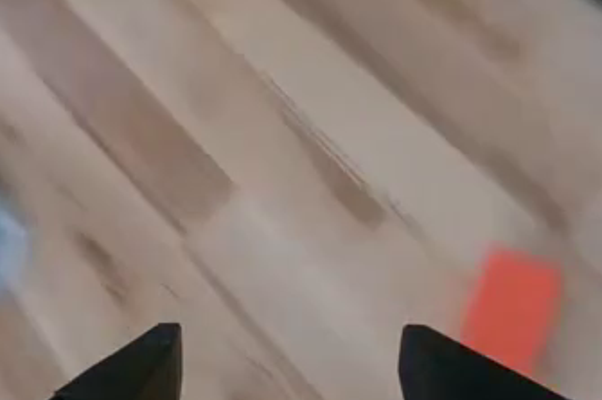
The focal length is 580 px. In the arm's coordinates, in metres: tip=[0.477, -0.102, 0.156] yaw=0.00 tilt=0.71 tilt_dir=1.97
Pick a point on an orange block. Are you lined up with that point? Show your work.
Orange block: pixel (509, 320)
Going straight down, the gripper lands at: (390, 397)
Offset right in the picture ≈ 0.049 m
Offset up in the picture ≈ 0.026 m
Picture right, in the arm's axes = (cos(yaw), sin(yaw)) = (cos(0.00), sin(0.00)) = (1.000, 0.000)
Picture up, in the arm's axes = (-sin(yaw), cos(yaw)) = (0.000, 1.000)
Move = offset right × picture right + offset up × picture up = 0.049 × (1.000, 0.000) + 0.026 × (0.000, 1.000) = (0.049, 0.026) m
New position = tip + move = (0.477, -0.102) + (0.049, 0.026) = (0.526, -0.076) m
Length of the move = √(0.049² + 0.026²) = 0.055 m
Lined up (within 0.02 m)? 0.055 ≥ 0.02, so no
